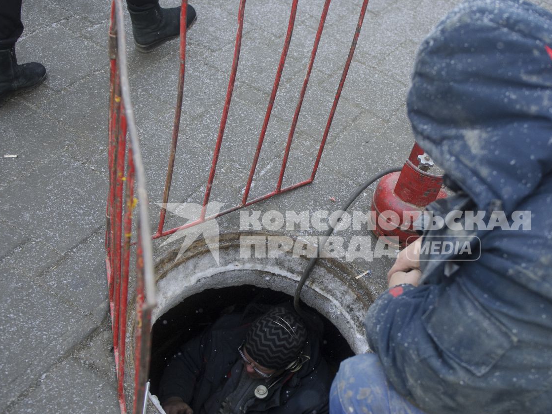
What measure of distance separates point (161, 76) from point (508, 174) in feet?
9.72

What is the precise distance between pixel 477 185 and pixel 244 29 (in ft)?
11.1

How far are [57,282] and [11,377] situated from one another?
46 cm

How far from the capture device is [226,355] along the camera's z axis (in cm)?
356

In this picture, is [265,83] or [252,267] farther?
[265,83]

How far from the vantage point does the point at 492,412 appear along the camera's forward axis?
4.70 feet

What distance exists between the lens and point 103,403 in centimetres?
221

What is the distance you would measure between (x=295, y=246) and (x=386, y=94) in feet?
5.38

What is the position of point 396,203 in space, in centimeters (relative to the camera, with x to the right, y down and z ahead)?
(62, -2, 277)

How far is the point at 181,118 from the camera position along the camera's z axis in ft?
11.5

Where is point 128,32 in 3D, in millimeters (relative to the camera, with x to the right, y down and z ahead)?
(-1029, -1234, 4113)

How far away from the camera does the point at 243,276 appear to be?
3.02 metres

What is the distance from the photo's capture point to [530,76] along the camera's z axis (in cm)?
120

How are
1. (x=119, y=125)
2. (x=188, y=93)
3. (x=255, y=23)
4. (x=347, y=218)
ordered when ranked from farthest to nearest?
(x=255, y=23)
(x=188, y=93)
(x=347, y=218)
(x=119, y=125)

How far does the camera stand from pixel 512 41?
121cm

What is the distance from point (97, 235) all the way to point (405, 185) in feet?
5.02

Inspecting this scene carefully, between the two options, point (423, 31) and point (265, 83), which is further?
point (423, 31)

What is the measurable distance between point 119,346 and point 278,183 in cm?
134

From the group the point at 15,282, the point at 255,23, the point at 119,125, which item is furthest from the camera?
the point at 255,23

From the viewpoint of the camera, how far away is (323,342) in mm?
3801

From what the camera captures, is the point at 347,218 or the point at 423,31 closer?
the point at 347,218

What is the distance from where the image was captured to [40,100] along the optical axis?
3463 millimetres

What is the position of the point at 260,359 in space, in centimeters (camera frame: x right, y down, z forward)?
(-8, 86, 306)
